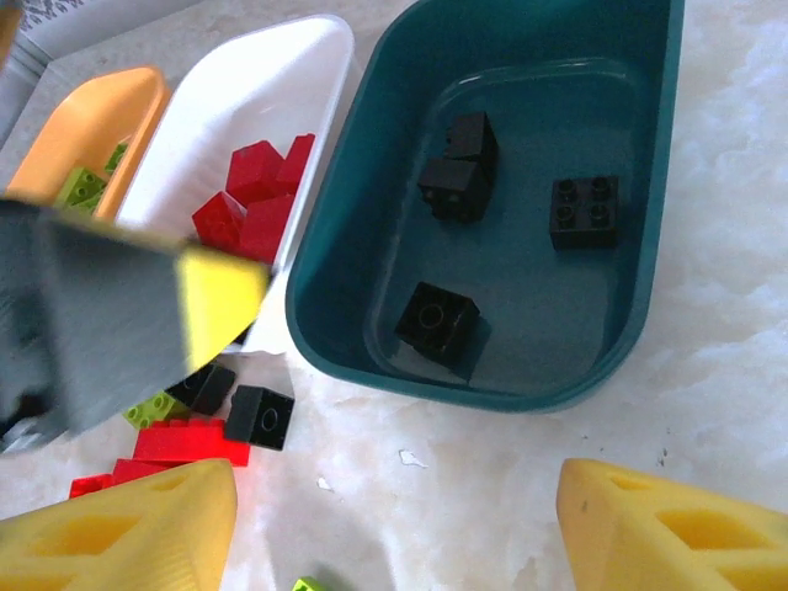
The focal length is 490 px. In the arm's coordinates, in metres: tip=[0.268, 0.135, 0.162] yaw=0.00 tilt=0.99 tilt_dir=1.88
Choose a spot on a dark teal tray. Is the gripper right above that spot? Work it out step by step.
Dark teal tray: at (369, 209)
Going straight down, the gripper lands at: (538, 518)
Gap right in the image ≈ -0.070 m
Gap up in the image ≈ 0.171 m
Image right, in the arm's axes = (cos(yaw), sin(yaw)) = (cos(0.00), sin(0.00)) = (1.000, 0.000)
Image up, in the arm's axes = (-sin(yaw), cos(yaw)) = (0.000, 1.000)
Move = gap right × image right + gap up × image up = -0.070 × (1.000, 0.000) + 0.171 × (0.000, 1.000) = (-0.070, 0.171) m
New position = tip + move = (0.268, 0.135) + (-0.070, 0.171) = (0.198, 0.306) m
Distance to move = √((-0.070)² + 0.171²) = 0.185 m
Lined up (within 0.02 m)? 0.185 ≥ 0.02, so no
